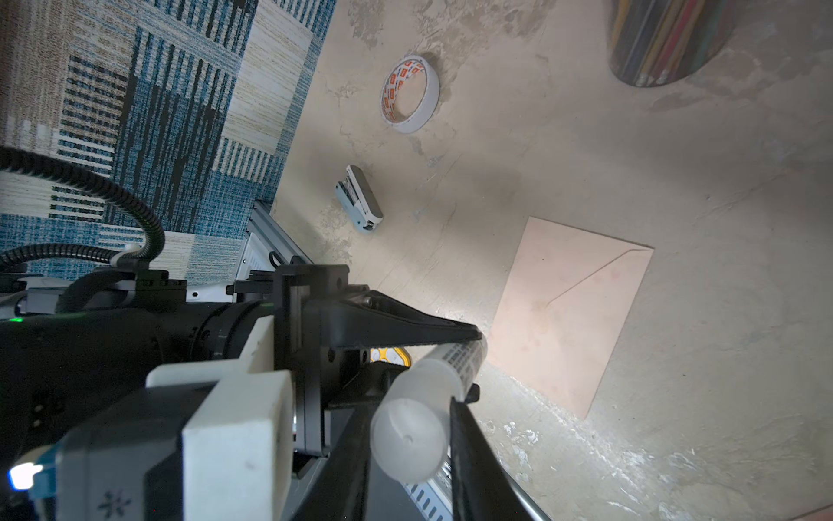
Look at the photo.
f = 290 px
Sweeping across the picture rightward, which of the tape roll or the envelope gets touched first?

the tape roll

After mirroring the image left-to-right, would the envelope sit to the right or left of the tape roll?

left

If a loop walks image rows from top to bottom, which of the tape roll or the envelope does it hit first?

the tape roll

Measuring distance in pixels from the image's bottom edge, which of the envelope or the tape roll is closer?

the envelope

